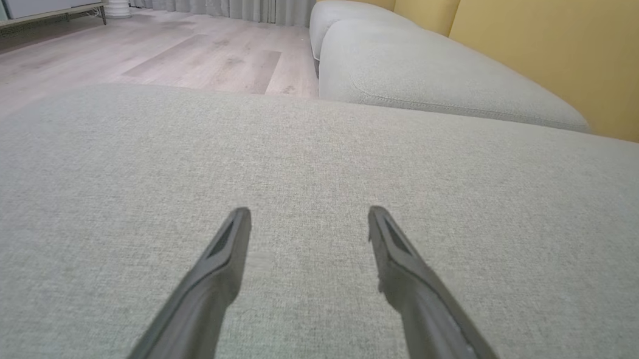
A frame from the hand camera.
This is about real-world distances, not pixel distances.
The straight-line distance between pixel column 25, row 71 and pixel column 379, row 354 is 199 centimetres.
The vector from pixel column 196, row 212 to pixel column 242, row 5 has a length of 365 centimetres.
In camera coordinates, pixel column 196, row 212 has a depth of 19 centimetres.
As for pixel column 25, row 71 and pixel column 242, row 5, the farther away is pixel column 242, row 5.
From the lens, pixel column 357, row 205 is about 21 centimetres away.
